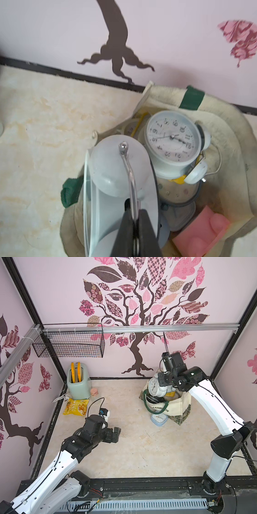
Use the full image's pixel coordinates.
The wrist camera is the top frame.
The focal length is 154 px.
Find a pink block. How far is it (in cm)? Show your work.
Pixel: (200, 233)
Edge pixels: (181, 254), (221, 214)
Apparent span = √((221 − 181)² + (254 − 214)²) = 57 px
True span ≈ 11.4 cm
Distance = focal length × true span / apparent span = 154 × 11.4 / 57 = 30.8 cm
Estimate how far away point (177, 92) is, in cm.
26.0
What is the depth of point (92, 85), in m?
0.512
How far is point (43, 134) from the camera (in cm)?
44.1
